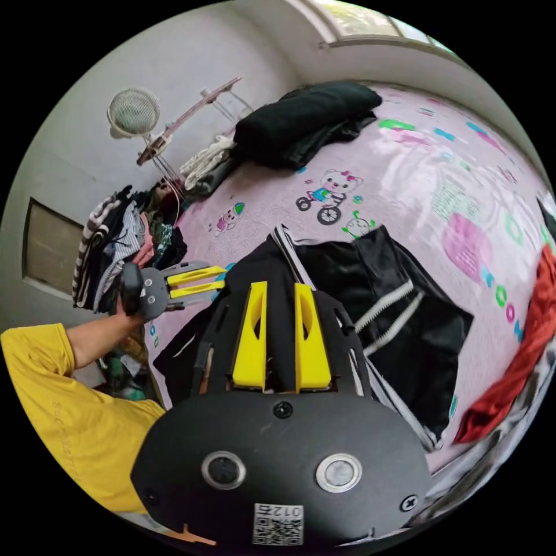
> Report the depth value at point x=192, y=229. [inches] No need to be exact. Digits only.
23
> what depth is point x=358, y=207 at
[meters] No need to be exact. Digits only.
0.29
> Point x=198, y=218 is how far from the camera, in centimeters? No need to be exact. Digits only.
59
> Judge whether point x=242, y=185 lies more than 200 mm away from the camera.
yes
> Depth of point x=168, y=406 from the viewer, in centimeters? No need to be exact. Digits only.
36
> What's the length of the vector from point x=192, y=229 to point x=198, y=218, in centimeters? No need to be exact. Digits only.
5
